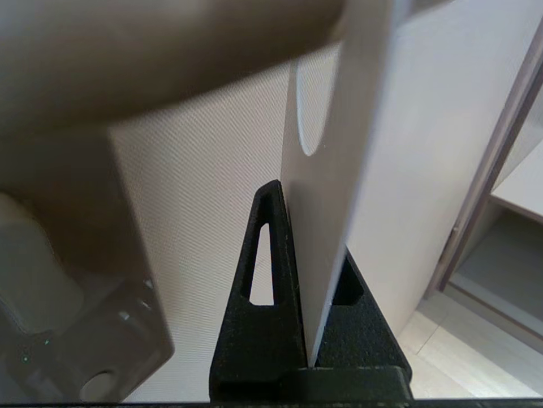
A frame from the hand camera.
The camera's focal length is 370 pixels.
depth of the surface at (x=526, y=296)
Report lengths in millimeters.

1046 mm.

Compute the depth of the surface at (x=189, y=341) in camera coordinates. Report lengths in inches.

10.9 in.

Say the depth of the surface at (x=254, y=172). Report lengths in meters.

0.248 m.

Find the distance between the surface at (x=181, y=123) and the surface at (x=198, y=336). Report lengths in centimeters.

17.4 cm.

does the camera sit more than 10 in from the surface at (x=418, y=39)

Yes.

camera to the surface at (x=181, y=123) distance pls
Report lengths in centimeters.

18.7 cm.

